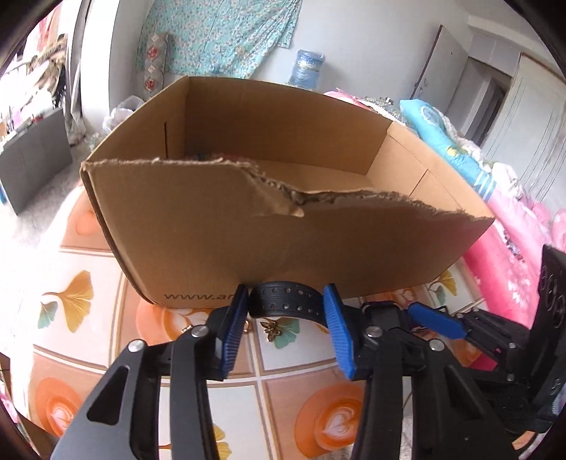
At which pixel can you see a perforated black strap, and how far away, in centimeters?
(x=287, y=306), 10 centimetres
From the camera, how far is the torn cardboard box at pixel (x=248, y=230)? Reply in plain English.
Approximately 9 centimetres.
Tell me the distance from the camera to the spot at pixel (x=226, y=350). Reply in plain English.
Somewhere near 7 centimetres.
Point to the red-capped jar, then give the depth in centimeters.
I'd need a view that shows the red-capped jar, and this one doesn't.
